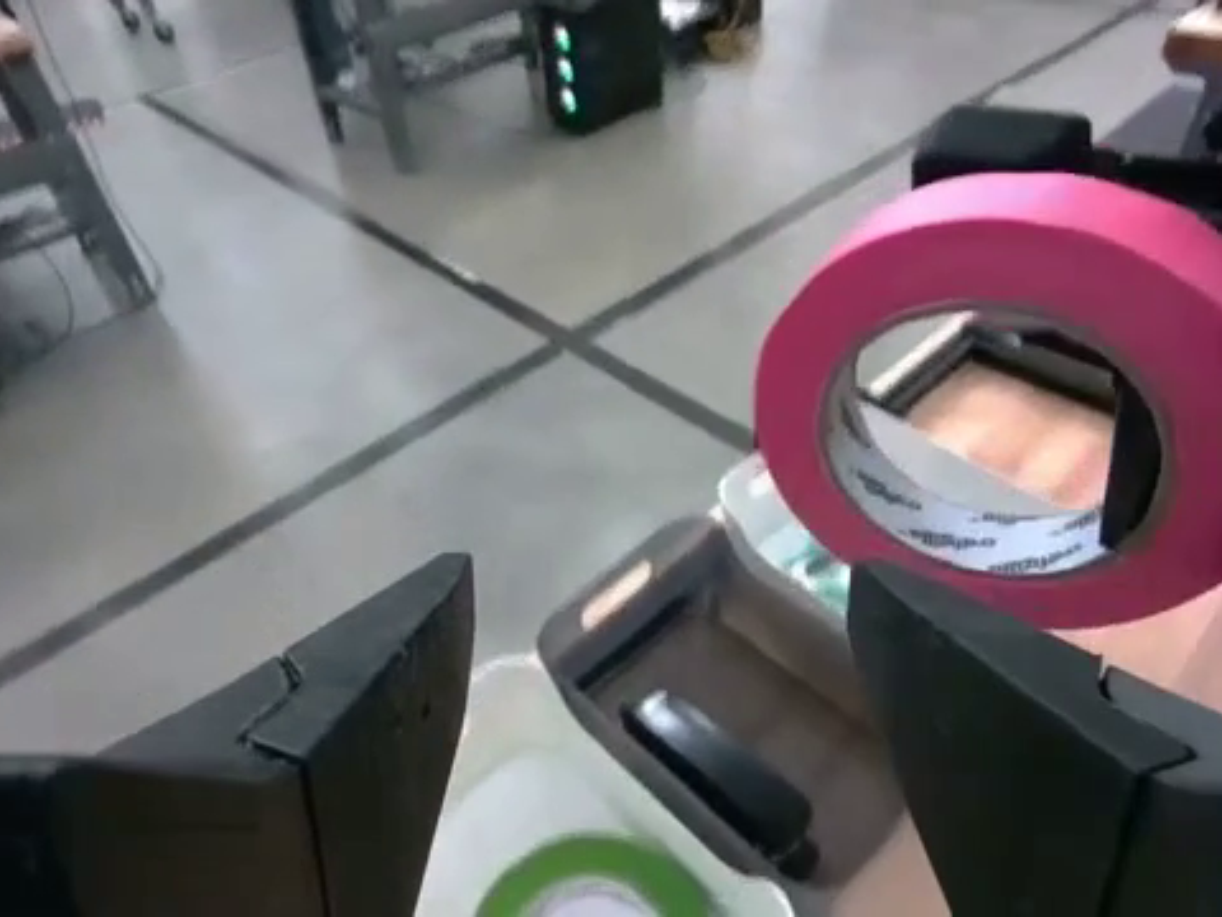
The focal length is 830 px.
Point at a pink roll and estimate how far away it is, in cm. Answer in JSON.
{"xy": [1062, 250], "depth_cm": 16.5}
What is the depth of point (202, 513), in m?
2.00
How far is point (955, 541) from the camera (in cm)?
22.5
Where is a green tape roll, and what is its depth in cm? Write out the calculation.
Pixel: (594, 877)
Edges: (500, 876), (693, 876)
Span in the image = 693 - 500 = 193 px
Actual span ~ 9.5 cm
Depth = focal length * actual span / span in the image = 830 * 9.5 / 193 = 40.9 cm
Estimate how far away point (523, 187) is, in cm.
318.8
